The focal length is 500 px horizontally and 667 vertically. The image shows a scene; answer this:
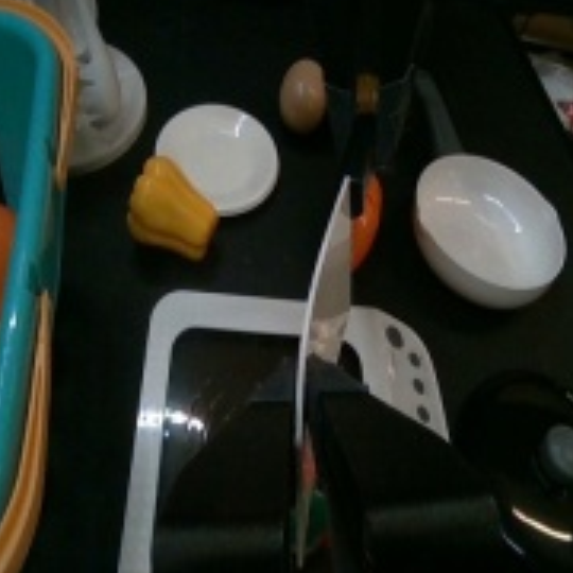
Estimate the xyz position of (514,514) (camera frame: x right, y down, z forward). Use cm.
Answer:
(13.2, 10.0, 28.8)

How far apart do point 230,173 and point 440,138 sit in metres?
0.185

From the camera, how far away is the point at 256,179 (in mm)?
407

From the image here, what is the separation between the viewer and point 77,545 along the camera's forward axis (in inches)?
10.34

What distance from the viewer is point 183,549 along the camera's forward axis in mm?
70

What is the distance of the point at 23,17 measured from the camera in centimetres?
26.4

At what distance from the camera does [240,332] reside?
1.018 ft

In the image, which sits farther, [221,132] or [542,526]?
[221,132]

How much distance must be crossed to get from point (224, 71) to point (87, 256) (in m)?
0.205

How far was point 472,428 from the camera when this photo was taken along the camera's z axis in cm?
31.6

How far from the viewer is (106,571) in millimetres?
259

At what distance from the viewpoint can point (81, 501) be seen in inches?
10.79

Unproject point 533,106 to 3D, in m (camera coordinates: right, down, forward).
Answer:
(0.262, -0.144, 0.530)

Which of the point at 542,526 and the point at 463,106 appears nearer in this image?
the point at 542,526

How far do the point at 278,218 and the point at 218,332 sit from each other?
11.5 centimetres

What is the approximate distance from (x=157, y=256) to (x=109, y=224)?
0.043m

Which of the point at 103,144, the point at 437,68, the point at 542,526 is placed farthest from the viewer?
the point at 437,68

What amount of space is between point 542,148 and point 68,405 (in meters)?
0.463

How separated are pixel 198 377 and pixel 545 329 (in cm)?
26.6

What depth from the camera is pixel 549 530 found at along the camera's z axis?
28.6 centimetres

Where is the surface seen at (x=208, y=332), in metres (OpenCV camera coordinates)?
(-0.048, 0.021, 0.308)

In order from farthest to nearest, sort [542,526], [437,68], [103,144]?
[437,68] > [103,144] > [542,526]

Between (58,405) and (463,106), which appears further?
(463,106)
